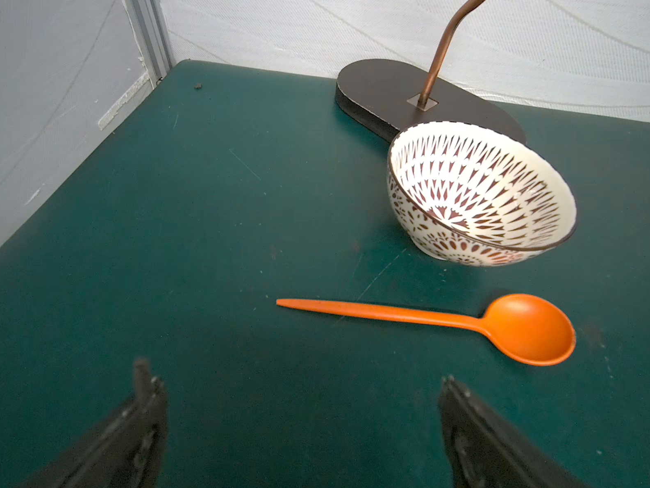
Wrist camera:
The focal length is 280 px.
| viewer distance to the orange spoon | 16.5 cm. |
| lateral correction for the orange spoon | Right. |
